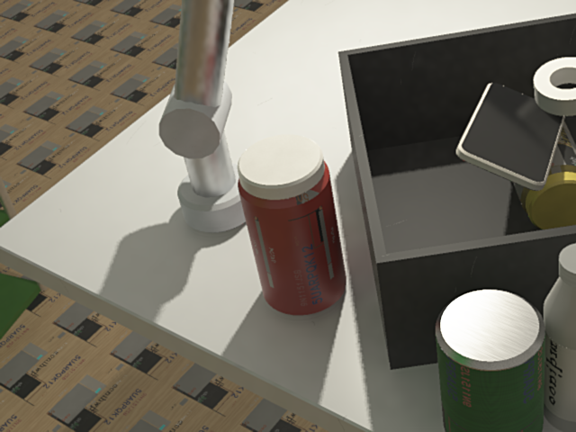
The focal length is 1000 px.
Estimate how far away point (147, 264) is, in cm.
95.6
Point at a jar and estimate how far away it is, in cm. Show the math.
Pixel: (292, 223)
Edge pixels: (273, 135), (313, 312)
Span in pixels = sqrt((313 - 273)^2 + (312 - 135)^2) = 181 px
Actual span ≈ 15.7 cm
Depth = focal length * actual span / span in pixels = 1000 * 15.7 / 181 = 86.7 cm
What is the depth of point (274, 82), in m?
1.163
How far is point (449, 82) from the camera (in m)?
0.985
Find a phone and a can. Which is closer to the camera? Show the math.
Phone: pixel (511, 137), depth ≈ 85.4 cm
Can: pixel (491, 364), depth ≈ 66.3 cm
Comparison: 66.3 < 85.4
Closer to the camera: can
